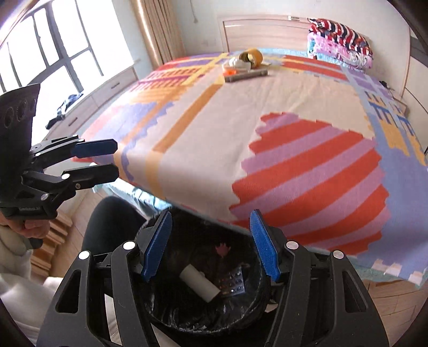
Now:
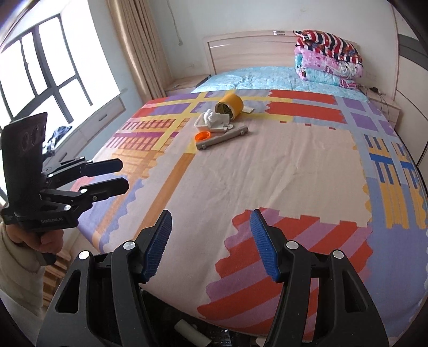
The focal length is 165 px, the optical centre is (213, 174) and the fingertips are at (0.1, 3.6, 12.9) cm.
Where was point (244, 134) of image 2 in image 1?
[264, 75]
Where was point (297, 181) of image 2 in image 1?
[310, 102]
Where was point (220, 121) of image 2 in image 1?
[242, 67]
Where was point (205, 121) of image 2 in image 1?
[230, 65]
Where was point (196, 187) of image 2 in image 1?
[226, 101]
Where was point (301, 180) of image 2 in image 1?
[313, 102]
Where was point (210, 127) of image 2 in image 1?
[235, 68]
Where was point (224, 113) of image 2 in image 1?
[246, 61]
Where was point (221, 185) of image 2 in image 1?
[248, 99]
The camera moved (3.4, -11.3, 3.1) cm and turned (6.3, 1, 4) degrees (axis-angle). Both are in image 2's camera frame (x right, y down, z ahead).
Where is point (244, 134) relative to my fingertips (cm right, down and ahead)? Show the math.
In image 1: (264, 75)
Lens distortion: too large to triangulate
Depth by eye ≈ 28.8 cm
Right of the camera ≈ 5.5 cm
Down from the camera ≈ -7.3 cm
Offset = (right, down, depth) − fingertips = (5.5, -7.3, 28.8) − (0.1, 3.6, 12.9) = (5.4, -10.9, 15.9) cm
If I closed now, would that point be between the fingertips? no
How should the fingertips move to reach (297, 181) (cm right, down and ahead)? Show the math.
In image 1: (310, 102)
Lens distortion: too large to triangulate
Depth by eye ≈ 19.9 cm
Right of the camera ≈ 11.2 cm
Down from the camera ≈ 0.9 cm
Offset = (right, down, depth) − fingertips = (11.2, 0.9, 19.9) − (0.1, 3.6, 12.9) = (11.1, -2.7, 7.0) cm
If I closed now, would that point be between the fingertips? no
